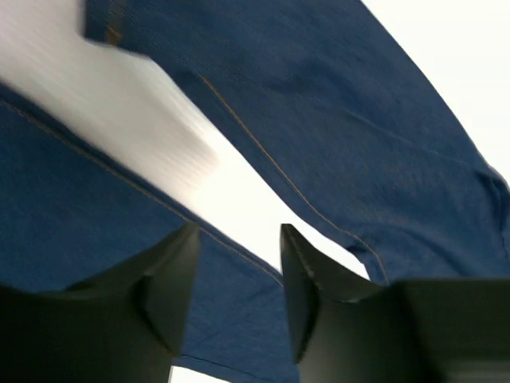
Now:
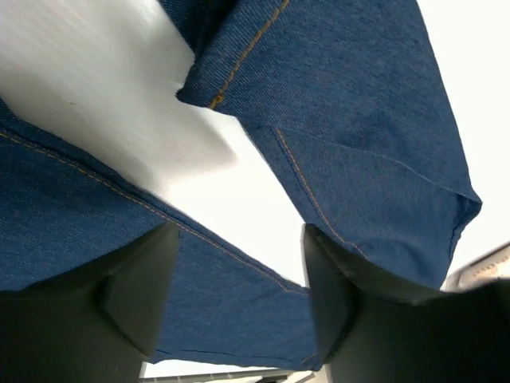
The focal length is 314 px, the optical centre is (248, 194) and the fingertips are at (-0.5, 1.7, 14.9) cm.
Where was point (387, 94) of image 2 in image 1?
[313, 37]
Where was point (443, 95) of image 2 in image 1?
[384, 36]
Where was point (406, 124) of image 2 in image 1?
[353, 73]
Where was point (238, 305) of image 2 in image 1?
[236, 302]
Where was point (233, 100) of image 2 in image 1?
[137, 39]
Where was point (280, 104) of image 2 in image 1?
[187, 45]
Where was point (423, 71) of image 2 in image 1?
[342, 6]
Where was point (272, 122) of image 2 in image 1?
[189, 67]
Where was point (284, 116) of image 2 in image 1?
[197, 60]
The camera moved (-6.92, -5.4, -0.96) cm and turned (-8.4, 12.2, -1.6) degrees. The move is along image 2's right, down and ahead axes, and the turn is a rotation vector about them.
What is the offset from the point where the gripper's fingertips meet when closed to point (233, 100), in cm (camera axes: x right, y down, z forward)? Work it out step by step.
Match in image 1: (137, 39)
Lens distortion: small
Corrected for the turn = (137, 39) rotated by (8.4, -12.2, 1.6) degrees = (44, -51)
Disparity in x = 44 - 233 = -189 px
Pixels from centre = 44 - 248 = -204 px
Depth = (focal length * move right - pixels from centre * move ahead) / disparity = (314 * (-6.92) - (-204) * (-0.96)) / (-189) = (-2172.88 - 195.84) / (-189) = -2368.72 / (-189) = 12.5 cm
Right of the camera = (x - centre x) * depth / focal length = (233 - 248) * 12.5 / 314 = -0.6 cm
Down from the camera = (y - centre y) * depth / focal length = (100 - 194) * 12.5 / 314 = -3.7 cm
From the fingertips = (right, down, depth) - fingertips = (-0.6, -3.7, 12.5) - (-0.5, 1.7, 14.9) = (-0.1, -5.4, -2.4) cm
Between the fingers? no
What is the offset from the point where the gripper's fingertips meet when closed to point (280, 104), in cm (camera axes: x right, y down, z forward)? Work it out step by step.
Match in image 1: (187, 45)
Lens distortion: small
Corrected for the turn = (187, 45) rotated by (8.4, -12.2, 1.6) degrees = (110, -33)
Disparity in x = 110 - 280 = -170 px
Pixels from centre = 110 - 248 = -138 px
Depth = (focal length * move right - pixels from centre * move ahead) / disparity = (314 * (-6.92) - (-138) * (-0.96)) / (-170) = (-2172.88 - 132.48) / (-170) = -2305.36 / (-170) = 13.6 cm
Right of the camera = (x - centre x) * depth / focal length = (280 - 248) * 13.6 / 314 = 1.4 cm
Down from the camera = (y - centre y) * depth / focal length = (104 - 194) * 13.6 / 314 = -3.9 cm
From the fingertips = (right, down, depth) - fingertips = (1.4, -3.9, 13.6) - (-0.5, 1.7, 14.9) = (1.9, -5.6, -1.3) cm
Between the fingers? no
